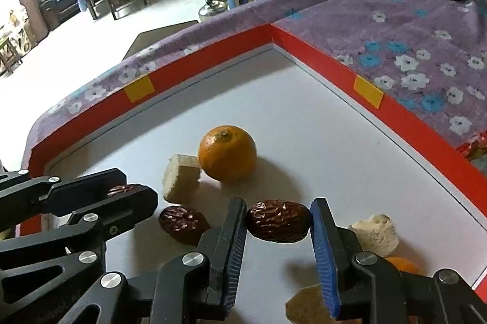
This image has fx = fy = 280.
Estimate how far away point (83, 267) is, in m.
0.069
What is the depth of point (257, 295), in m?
0.117
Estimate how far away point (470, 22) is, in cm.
27.4
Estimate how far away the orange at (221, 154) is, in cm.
15.9
